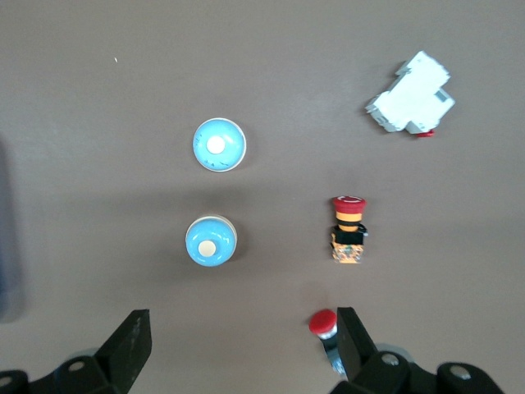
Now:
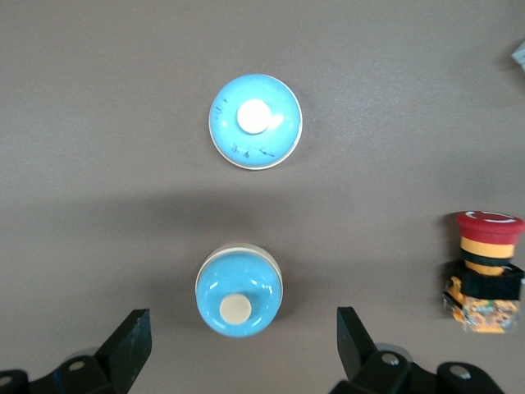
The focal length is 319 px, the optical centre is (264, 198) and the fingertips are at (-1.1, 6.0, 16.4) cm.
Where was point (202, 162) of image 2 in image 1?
[189, 167]
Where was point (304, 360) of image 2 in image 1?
[250, 283]
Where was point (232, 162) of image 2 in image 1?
[206, 168]
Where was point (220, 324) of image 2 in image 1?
[198, 257]
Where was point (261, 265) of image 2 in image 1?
[222, 226]
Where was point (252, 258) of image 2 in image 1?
[217, 222]
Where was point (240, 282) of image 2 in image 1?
[210, 235]
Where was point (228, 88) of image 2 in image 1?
[202, 128]
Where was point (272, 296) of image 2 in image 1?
[229, 243]
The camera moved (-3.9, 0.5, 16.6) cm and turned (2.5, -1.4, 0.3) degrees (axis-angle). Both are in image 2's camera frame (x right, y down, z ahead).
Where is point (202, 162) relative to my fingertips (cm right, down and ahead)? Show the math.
Same point in image 1: (189, 167)
Lens distortion: small
Without the rotation = (189, 167) rotated by (-2.5, 1.4, -0.3) degrees = (197, 181)
Parallax in y = 181 - 162 = 19 px
Pixels from centre = 181 - 198 = -17 px
Depth = (focal length × move down - pixels from centre × move ahead) / parallax = (319 × 0.5 - (-17) × 16.6) / 19 = (159.5 - (-282.2)) / 19 = 441.7 / 19 = 23.2 cm
Right of the camera = (x - centre x) × depth / focal length = (202 - 264) × 23.2 / 319 = -4.5 cm
Down from the camera = (y - centre y) × depth / focal length = (162 - 198) × 23.2 / 319 = -2.6 cm
From the fingertips = (right, down, depth) - fingertips = (-4.5, -2.6, 23.2) - (-1.1, 6.0, 16.4) = (-3.4, -8.6, 6.8) cm
Would the fingertips close on that exact spot? no
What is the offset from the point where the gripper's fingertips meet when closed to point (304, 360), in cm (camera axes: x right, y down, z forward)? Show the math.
Same point in image 1: (250, 283)
Lens distortion: small
Without the rotation = (250, 283) rotated by (-2.5, 1.4, -0.3) degrees = (258, 298)
Parallax in y = 298 - 360 = -62 px
Pixels from centre = 298 - 198 = 100 px
Depth = (focal length × move down - pixels from centre × move ahead) / parallax = (319 × 0.5 - 100 × 16.6) / (-62) = (159.5 - 1660) / (-62) = -1500.5 / (-62) = 24.2 cm
Right of the camera ≈ 3.1 cm
Down from the camera ≈ 12.5 cm
From the fingertips = (right, down, depth) - fingertips = (3.1, 12.5, 24.2) - (-1.1, 6.0, 16.4) = (4.2, 6.5, 7.8) cm
Would the fingertips close on that exact spot? no
